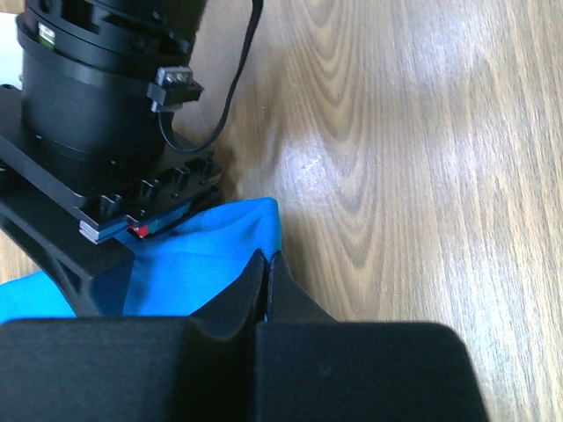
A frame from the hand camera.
Please verify whether the lens is less than 8 cm from point column 421, row 312. Answer in JSON.
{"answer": false}
How far off is point column 421, row 312 from point column 461, row 191? Report lengths in cm. Answer in JSON.
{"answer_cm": 6.7}
Point column 341, row 22 or point column 32, row 307, farther from camera? Answer in JSON.
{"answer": "point column 32, row 307"}
Are the camera and point column 156, row 130 separated by more than 6 cm? Answer in JSON.
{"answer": true}
What distance separates point column 341, row 200 from the camera? Report lengths in cm. Answer in JSON.
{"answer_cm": 19.2}
Give the depth of point column 385, row 30 relative to the camera. Report lengths in cm. Answer in JSON.
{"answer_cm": 18.7}
